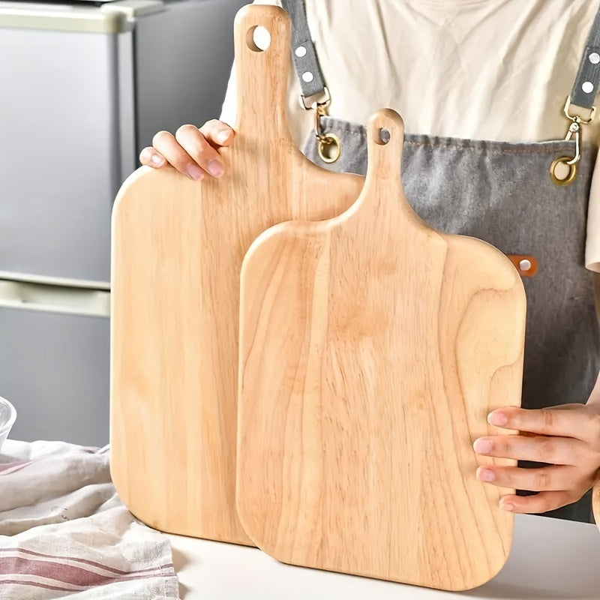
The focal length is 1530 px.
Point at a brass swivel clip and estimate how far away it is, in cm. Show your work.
Pixel: (566, 162)
Endpoints: (560, 184), (570, 96)
Size in the image = √((570 - 560)² + (184 - 96)²) = 89 px
Actual size ≈ 7.2 cm
Depth = focal length · actual size / size in the image = 1530 · 7.2 / 89 = 123.8 cm
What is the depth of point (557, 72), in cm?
124.1
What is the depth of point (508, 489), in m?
1.003
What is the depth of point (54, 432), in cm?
152.3
